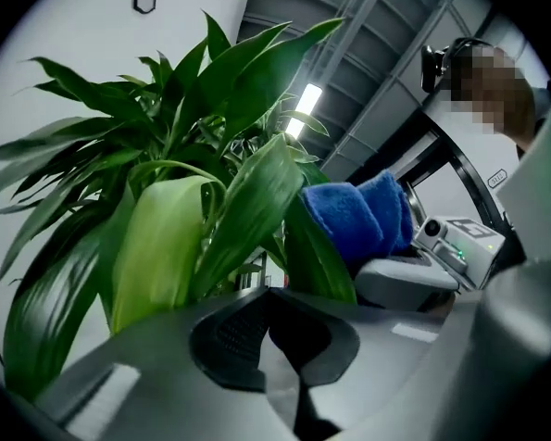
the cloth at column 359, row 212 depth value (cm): 7.0
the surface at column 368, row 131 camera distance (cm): 151.8
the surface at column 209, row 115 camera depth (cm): 18.2
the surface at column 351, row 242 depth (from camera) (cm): 7.3
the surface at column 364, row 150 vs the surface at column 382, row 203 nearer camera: surface at column 382, row 203
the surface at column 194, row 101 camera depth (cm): 15.3
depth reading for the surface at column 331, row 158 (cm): 203.6
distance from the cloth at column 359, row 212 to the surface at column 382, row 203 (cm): 1.6
